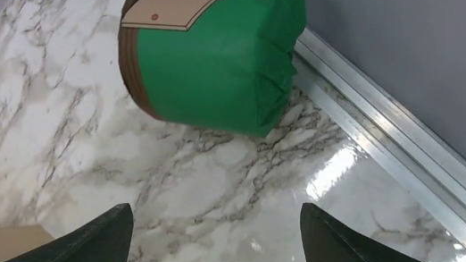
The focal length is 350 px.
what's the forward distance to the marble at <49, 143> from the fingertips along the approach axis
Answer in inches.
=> Approx. 8.3 in.
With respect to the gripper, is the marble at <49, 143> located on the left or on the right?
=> Left.
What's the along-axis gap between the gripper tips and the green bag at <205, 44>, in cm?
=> Approx. 13.0 cm.
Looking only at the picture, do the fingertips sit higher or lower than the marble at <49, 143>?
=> Lower.
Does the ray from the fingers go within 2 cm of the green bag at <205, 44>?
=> Yes.
